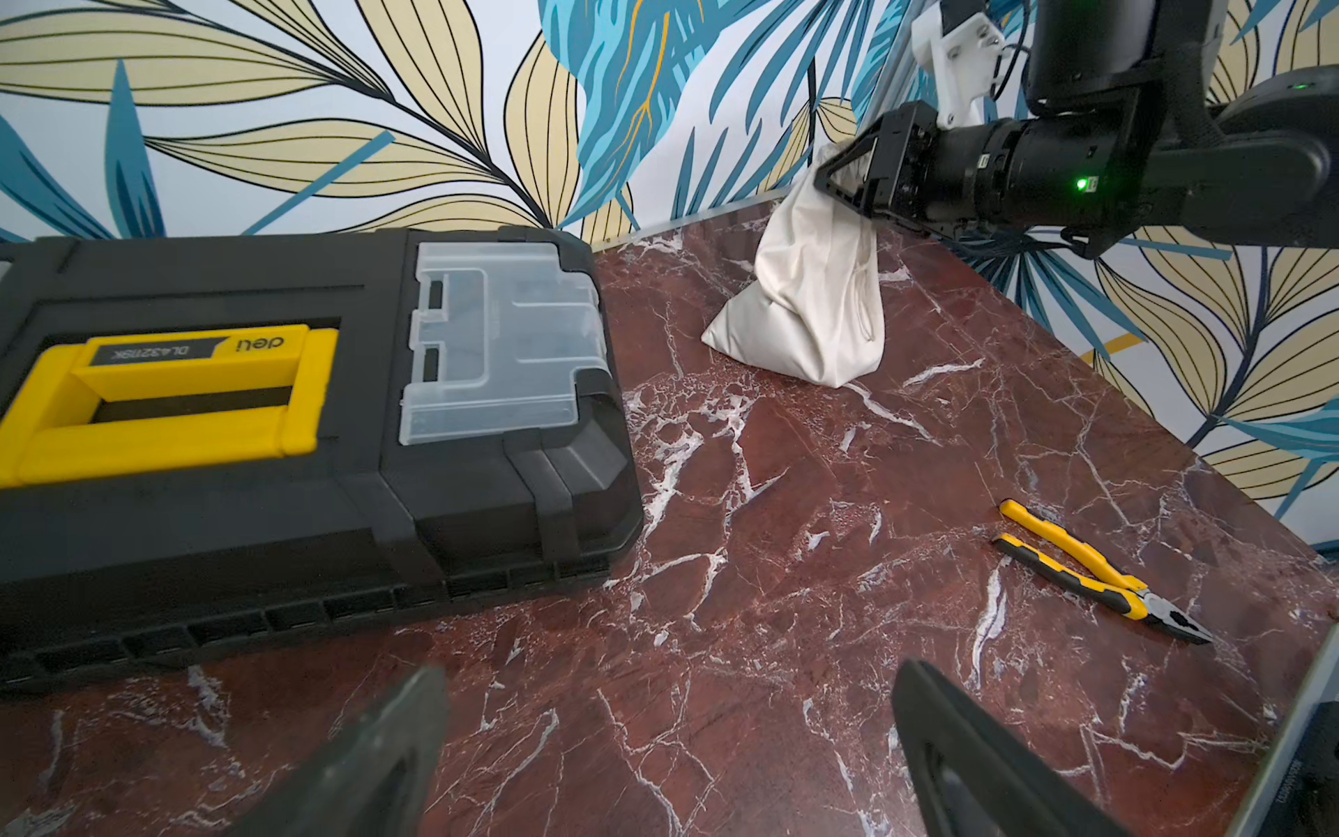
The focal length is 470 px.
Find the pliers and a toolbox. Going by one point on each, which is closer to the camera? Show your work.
Pliers: pixel (1118, 591), depth ≈ 40.5 cm
Toolbox: pixel (314, 431), depth ≈ 21.1 cm
Comparison: 21.1 < 40.5
Closer: toolbox
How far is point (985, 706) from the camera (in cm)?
35.8
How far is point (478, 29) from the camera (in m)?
0.393
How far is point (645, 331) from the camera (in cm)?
51.7
